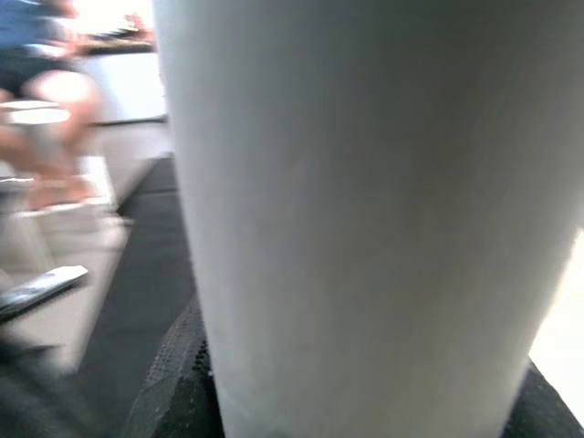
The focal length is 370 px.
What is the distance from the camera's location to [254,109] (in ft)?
0.15

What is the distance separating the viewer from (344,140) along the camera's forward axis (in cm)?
4.3

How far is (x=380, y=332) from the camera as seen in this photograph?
5.2 cm

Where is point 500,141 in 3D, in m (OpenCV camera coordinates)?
(0.024, -0.009, 0.043)

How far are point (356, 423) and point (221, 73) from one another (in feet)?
0.19

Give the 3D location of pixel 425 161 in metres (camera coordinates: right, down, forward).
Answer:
(0.015, -0.006, 0.043)

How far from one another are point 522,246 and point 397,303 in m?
0.02

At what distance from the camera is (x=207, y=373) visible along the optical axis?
0.07 m

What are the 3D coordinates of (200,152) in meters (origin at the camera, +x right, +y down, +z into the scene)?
(-0.013, -0.009, 0.051)

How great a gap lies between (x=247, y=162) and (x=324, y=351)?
0.03m

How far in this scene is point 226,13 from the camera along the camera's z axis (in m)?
0.04

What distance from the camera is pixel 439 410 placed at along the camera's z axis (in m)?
0.06

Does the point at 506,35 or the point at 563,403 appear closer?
the point at 506,35

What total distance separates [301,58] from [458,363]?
0.162 feet

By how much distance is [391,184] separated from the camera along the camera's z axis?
0.144 feet

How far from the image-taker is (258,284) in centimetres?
5.3

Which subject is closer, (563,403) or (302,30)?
(302,30)

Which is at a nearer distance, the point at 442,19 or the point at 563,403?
the point at 442,19

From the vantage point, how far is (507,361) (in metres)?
0.06

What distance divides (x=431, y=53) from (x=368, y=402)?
51 millimetres
